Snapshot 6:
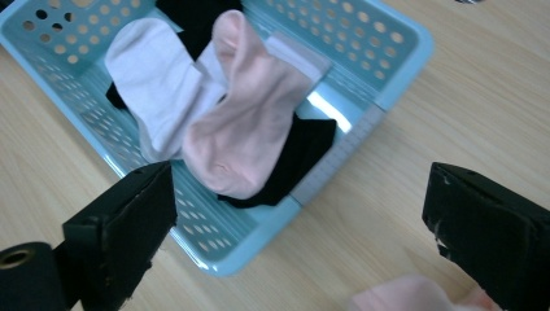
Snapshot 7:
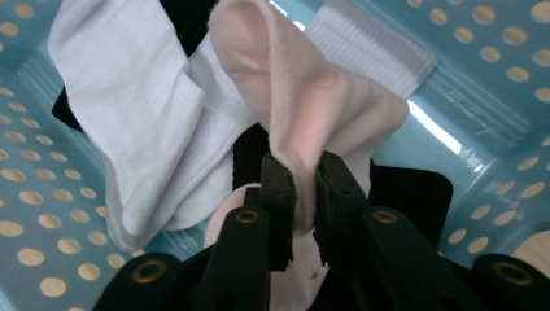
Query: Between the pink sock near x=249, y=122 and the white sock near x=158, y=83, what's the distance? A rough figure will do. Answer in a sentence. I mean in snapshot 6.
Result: The direct distance between the pink sock near x=249, y=122 and the white sock near x=158, y=83 works out to 12 centimetres.
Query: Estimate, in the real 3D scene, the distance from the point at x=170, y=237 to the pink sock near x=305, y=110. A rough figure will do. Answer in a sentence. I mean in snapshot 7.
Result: Taking depth into account, the point at x=170, y=237 and the pink sock near x=305, y=110 are 13 centimetres apart.
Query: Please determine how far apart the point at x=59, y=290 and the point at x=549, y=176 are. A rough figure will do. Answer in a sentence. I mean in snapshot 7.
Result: Between the point at x=59, y=290 and the point at x=549, y=176, the distance is 19 centimetres.
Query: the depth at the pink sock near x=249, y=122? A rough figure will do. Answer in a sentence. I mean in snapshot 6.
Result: The pink sock near x=249, y=122 has a depth from the camera of 22 centimetres.
